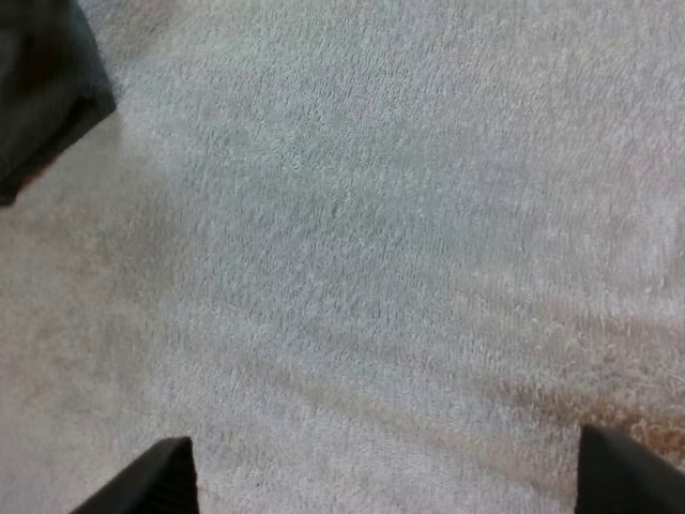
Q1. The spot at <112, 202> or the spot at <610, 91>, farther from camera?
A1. spot at <112, 202>

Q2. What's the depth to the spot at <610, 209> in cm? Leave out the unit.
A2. 29.5

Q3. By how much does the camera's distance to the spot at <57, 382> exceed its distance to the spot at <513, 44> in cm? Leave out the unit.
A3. 10.2

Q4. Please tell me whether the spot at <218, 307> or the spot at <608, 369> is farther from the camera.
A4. spot at <218, 307>

